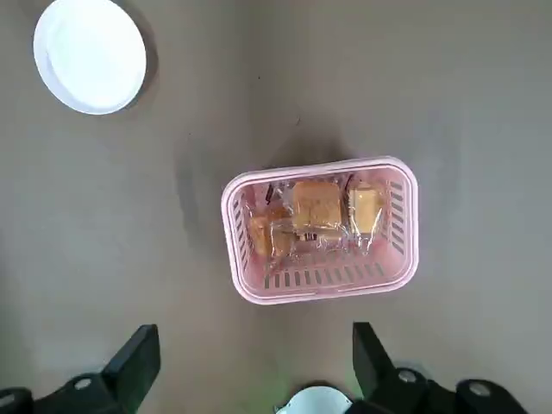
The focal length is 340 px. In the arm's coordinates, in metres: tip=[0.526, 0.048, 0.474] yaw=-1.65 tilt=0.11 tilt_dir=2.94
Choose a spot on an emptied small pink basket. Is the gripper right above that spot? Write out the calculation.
Emptied small pink basket: at (334, 275)
Going straight down, the gripper lands at: (276, 181)
Error right in the image ≈ 0.092 m
Error up in the image ≈ -0.139 m
Image right, in the arm's axes = (cos(yaw), sin(yaw)) = (cos(-1.65), sin(-1.65)) = (-0.079, -0.997)
Image up, in the arm's axes = (-sin(yaw), cos(yaw)) = (0.997, -0.079)
Move = error right × image right + error up × image up = 0.092 × (-0.079, -0.997) + (-0.139) × (0.997, -0.079) = (-0.146, -0.081) m
Target = tip + move = (0.526, 0.048) + (-0.146, -0.081) = (0.380, -0.033) m
Distance to move = √((-0.146)² + (-0.081)²) = 0.167 m
Lined up (within 0.02 m)? 0.167 ≥ 0.02, so no
